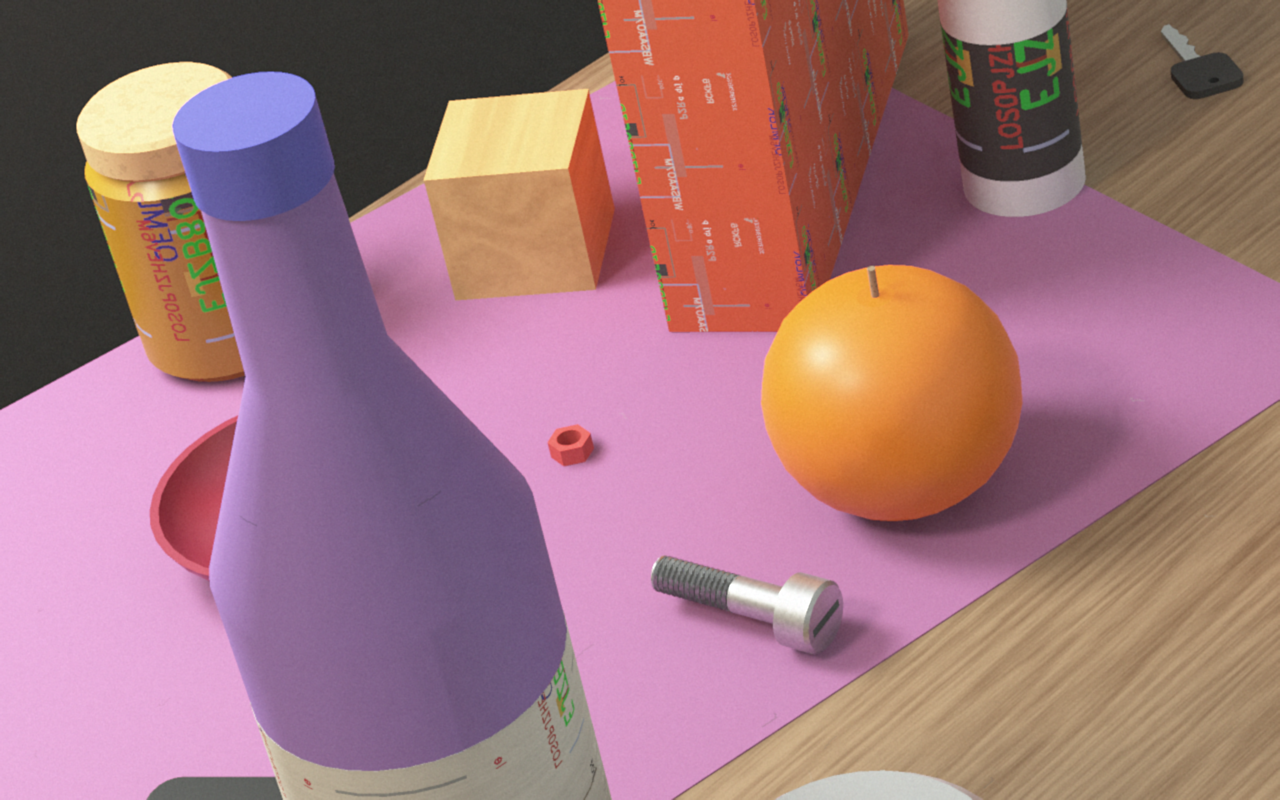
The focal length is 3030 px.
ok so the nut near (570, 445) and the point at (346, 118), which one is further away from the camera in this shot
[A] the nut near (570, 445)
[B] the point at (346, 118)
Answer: B
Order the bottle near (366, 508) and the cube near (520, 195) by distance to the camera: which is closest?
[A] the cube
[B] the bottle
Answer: B
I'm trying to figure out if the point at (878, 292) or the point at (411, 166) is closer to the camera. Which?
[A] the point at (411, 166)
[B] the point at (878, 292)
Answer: B
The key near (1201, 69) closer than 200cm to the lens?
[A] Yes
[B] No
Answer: A
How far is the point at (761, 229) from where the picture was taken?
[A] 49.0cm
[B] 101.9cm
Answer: B
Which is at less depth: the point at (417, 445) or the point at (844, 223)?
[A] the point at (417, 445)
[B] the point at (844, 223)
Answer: A
